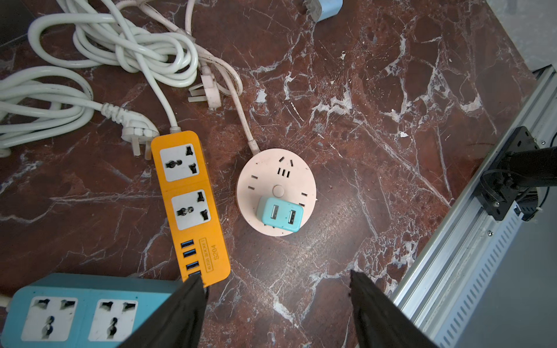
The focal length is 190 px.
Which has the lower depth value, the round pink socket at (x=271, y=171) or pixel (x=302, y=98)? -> round pink socket at (x=271, y=171)
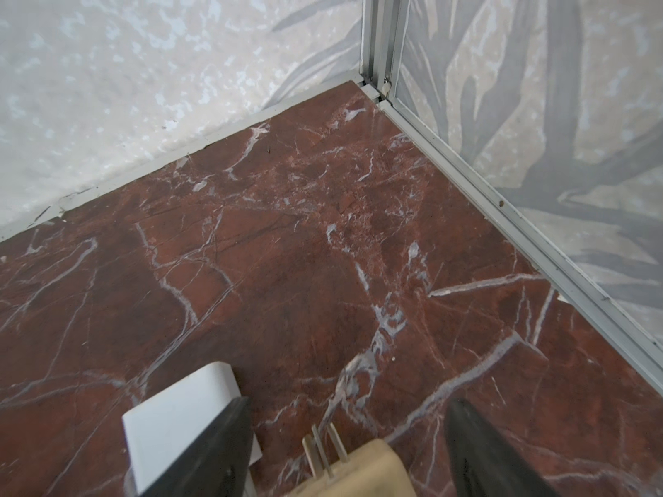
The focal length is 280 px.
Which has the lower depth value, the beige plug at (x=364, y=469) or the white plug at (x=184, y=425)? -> beige plug
